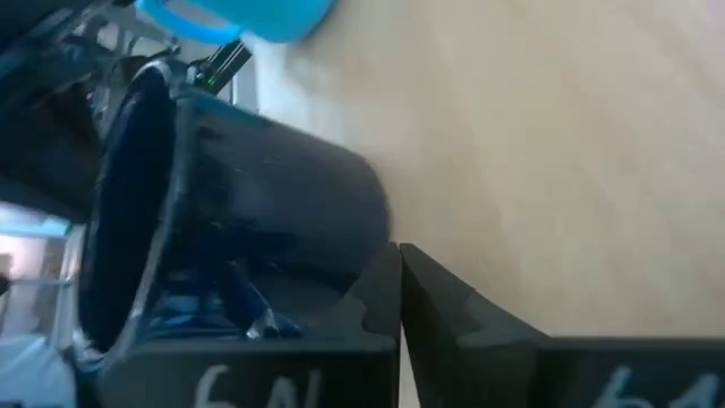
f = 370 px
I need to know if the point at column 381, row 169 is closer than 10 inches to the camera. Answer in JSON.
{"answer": true}
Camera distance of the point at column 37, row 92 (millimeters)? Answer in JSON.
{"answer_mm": 132}
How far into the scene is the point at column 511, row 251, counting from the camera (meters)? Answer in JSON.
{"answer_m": 0.116}
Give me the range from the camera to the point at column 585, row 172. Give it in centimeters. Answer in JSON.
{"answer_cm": 10.6}
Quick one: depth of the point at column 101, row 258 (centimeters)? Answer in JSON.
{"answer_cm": 14.7}
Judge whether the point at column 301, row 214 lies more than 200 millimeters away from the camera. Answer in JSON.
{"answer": false}
